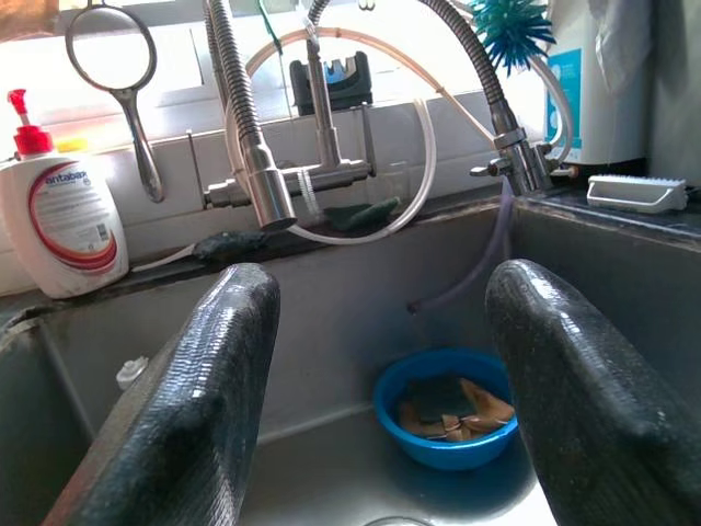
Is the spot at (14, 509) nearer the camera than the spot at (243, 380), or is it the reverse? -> spot at (243, 380)
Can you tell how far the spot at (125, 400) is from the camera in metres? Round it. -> 0.06
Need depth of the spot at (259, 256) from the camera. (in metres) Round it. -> 0.45
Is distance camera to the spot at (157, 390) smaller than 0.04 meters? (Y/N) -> N.
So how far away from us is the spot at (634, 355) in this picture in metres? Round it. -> 0.06
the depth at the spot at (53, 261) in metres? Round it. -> 0.40
